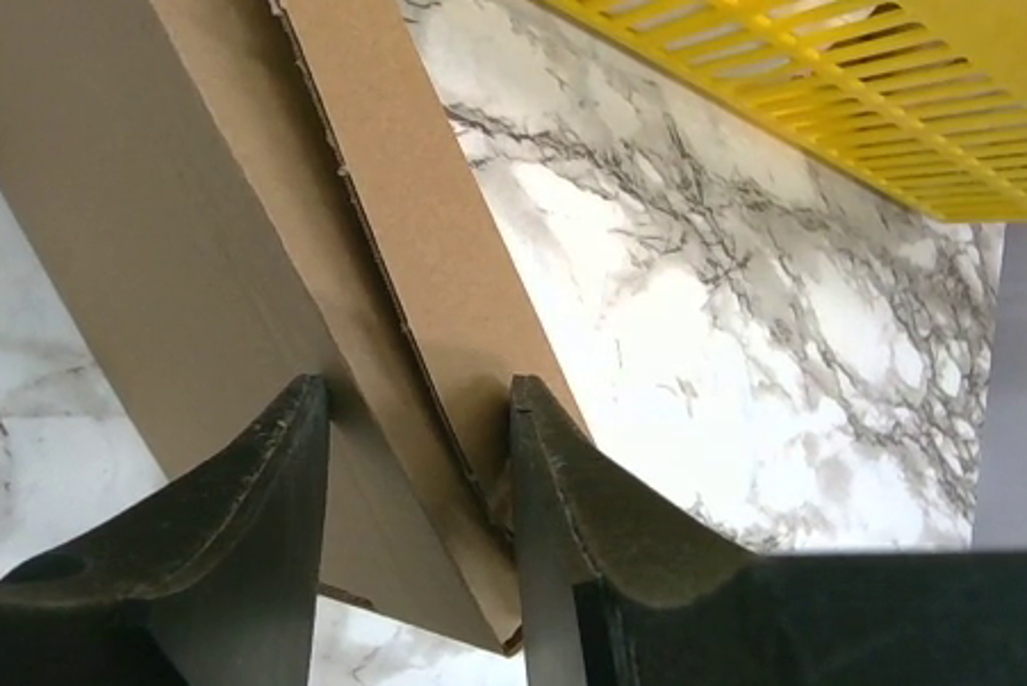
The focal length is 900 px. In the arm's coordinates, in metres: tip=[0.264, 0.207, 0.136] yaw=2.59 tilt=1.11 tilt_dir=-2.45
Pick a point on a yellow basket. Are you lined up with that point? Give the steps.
Yellow basket: pixel (973, 60)
Where the gripper would land if lowered straight down: (418, 401)
Gap right in the picture ≈ 0.233 m
Gap up in the picture ≈ 0.116 m
Picture right, in the arm's axes = (cos(yaw), sin(yaw)) = (cos(2.59), sin(2.59)) = (-0.852, 0.524)
Picture up, in the arm's axes = (-sin(yaw), cos(yaw)) = (-0.524, -0.852)
Move = gap right * picture right + gap up * picture up = 0.233 * (-0.852, 0.524) + 0.116 * (-0.524, -0.852) = (-0.259, 0.023) m
New position = tip + move = (0.264, 0.207) + (-0.259, 0.023) = (0.005, 0.230) m
Distance to move = sqrt((-0.259)^2 + 0.023^2) = 0.260 m
Lined up (within 0.02 m)? 0.260 >= 0.02, so no
